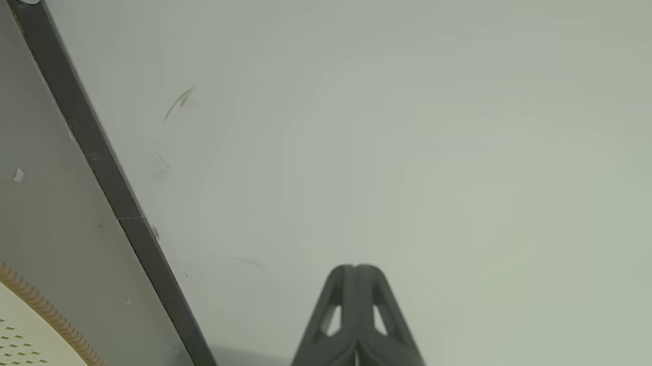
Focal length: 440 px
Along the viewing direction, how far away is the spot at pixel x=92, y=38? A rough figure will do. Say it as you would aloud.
fifty-six centimetres
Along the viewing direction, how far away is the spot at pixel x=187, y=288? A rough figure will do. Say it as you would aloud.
seventy-six centimetres
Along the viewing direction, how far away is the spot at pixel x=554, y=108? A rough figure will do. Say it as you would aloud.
forty-nine centimetres
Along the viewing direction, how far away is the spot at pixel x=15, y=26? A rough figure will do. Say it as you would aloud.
fifty-eight centimetres
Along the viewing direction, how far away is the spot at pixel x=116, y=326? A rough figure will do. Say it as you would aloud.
sixty-nine centimetres
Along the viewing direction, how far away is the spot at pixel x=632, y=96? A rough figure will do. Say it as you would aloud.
forty-five centimetres
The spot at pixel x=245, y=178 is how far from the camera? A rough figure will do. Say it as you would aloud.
sixty-three centimetres
